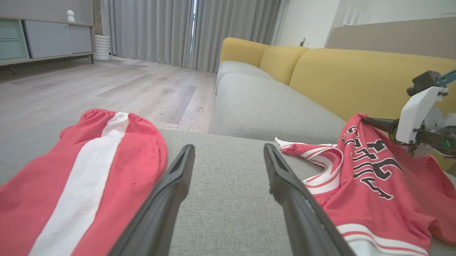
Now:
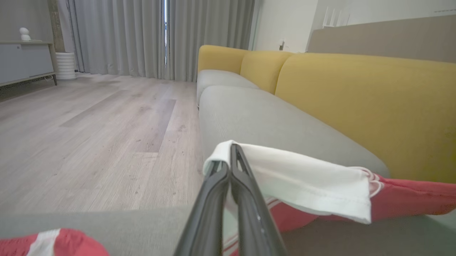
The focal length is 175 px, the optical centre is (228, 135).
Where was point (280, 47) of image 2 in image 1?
[301, 44]
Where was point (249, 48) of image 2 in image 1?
[271, 43]
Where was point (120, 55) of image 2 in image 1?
[150, 42]
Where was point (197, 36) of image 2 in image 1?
[223, 30]
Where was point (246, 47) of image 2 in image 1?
[269, 43]
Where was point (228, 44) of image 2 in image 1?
[251, 39]
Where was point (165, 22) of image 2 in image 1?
[193, 14]
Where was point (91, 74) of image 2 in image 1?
[122, 58]
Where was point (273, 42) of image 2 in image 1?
[294, 38]
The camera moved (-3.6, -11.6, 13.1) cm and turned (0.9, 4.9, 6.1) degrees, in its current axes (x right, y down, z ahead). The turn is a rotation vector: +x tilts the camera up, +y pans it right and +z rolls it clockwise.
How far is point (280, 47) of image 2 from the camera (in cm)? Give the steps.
In image 1: (301, 44)
Lens distortion: small
Without the rotation = (301, 44) rotated by (-0.9, -4.9, -6.1) degrees = (274, 44)
Disparity in x = 274 - 280 = -6 px, too small to triangulate
Depth by eye ≈ 201.9 cm
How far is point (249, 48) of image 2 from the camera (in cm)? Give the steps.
In image 1: (271, 43)
Lens distortion: small
Without the rotation = (271, 43) rotated by (-0.9, -4.9, -6.1) degrees = (246, 45)
Disparity in x = 246 - 249 = -3 px, too small to triangulate
Depth by eye ≈ 317.0 cm
